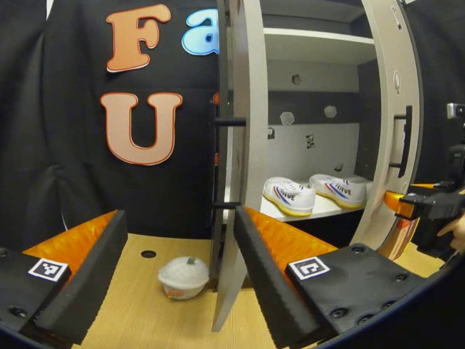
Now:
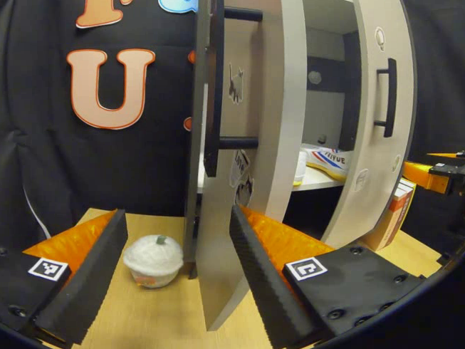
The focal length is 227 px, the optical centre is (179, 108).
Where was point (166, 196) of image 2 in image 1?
[195, 222]
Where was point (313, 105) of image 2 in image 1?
[330, 134]
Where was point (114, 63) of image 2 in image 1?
[145, 105]
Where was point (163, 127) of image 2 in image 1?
[191, 162]
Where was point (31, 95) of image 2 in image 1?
[68, 132]
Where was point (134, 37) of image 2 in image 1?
[162, 80]
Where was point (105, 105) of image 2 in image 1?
[138, 143]
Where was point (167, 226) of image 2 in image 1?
[196, 248]
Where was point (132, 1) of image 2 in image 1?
[157, 44]
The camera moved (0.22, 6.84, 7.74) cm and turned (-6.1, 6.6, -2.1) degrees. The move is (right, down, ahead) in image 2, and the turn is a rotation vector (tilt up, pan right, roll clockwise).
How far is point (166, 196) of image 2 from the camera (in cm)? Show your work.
Match in image 1: (195, 222)
Lens distortion: too large to triangulate
Estimated depth ≈ 82.7 cm
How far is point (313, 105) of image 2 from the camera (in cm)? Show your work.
Match in image 1: (330, 134)
Lens distortion: too large to triangulate
Estimated depth ≈ 61.4 cm
